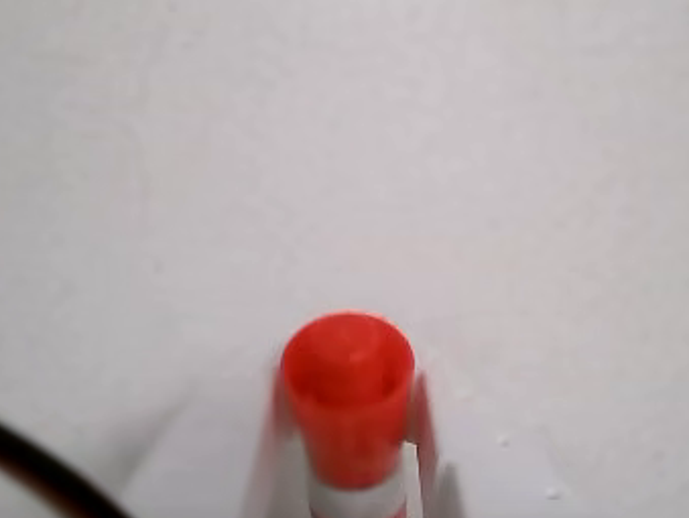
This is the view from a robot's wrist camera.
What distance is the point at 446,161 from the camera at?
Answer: The point at 446,161 sits about 177 millimeters away.
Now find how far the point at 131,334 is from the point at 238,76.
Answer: Best guess: 72 millimeters.
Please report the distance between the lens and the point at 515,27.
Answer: Depth: 172 millimeters.
